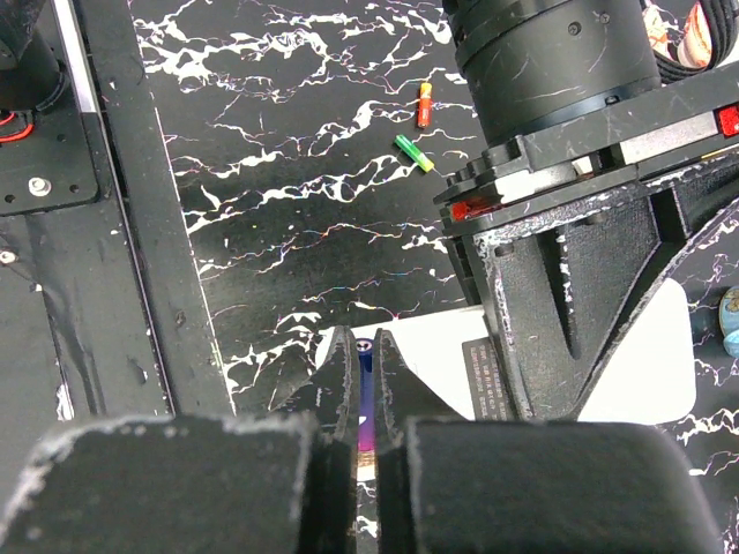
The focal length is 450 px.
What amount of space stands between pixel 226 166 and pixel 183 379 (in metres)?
0.17

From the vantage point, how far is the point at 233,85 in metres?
0.39

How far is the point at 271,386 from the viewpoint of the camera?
358 millimetres

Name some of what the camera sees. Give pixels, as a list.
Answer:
- purplish battery (364, 398)

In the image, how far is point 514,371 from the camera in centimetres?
14.6

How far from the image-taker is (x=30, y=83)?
0.989ft

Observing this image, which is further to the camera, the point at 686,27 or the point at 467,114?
the point at 686,27

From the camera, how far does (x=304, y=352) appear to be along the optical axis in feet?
1.21

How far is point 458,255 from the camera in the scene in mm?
174

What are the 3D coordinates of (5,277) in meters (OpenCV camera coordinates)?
(-0.256, -0.003, 0.311)

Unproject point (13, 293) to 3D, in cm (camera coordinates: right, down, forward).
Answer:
(-25.1, 0.8, 31.1)

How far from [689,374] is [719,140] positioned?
8.0 cm

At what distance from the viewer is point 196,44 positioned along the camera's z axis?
382 mm

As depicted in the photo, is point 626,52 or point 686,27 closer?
point 626,52

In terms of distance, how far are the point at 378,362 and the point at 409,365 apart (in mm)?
47

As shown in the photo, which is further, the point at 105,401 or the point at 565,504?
the point at 105,401

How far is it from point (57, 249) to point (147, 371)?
0.357ft

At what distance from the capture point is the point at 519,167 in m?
0.12
